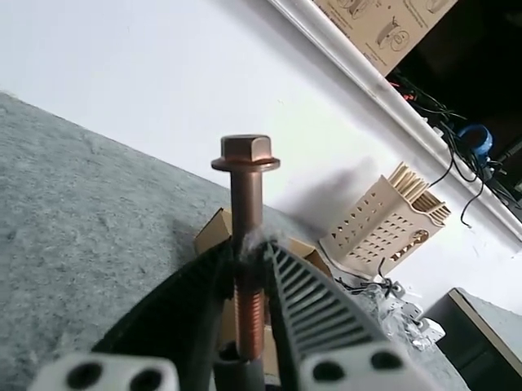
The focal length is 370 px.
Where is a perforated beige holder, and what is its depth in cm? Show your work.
Pixel: (391, 221)
Edge pixels: (342, 268), (424, 189)
Apparent size = sqrt((424 - 342)**2 + (268 - 189)**2) = 114 px
Real size ~ 19.6 cm
Depth = focal length * real size / apparent size = 370 * 19.6 / 114 = 63.6 cm
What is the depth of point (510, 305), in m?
1.306
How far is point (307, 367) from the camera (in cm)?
7.5
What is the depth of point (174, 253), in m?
0.343
